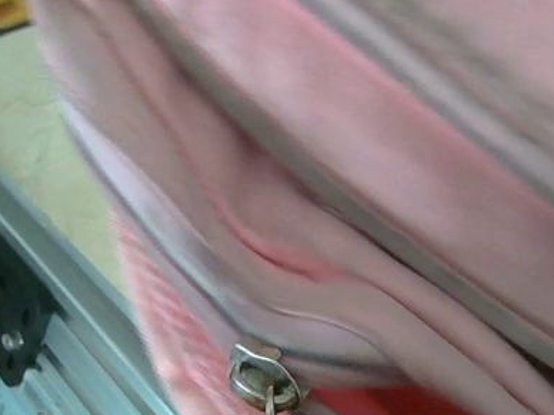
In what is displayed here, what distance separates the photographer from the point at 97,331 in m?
0.301

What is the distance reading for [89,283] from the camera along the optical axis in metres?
0.308

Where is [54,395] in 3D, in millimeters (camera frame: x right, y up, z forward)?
(-133, -113, 326)

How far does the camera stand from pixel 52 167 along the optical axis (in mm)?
329

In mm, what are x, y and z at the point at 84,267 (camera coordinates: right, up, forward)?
(-108, -34, 311)

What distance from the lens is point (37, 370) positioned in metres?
0.337

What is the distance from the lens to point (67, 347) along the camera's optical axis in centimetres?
31.9

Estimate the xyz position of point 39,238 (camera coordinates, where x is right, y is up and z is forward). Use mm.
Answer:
(-143, -19, 335)

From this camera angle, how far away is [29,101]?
1.117 feet

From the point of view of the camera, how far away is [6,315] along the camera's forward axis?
1.108 feet

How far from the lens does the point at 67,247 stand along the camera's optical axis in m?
0.320

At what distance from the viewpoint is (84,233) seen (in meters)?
0.312
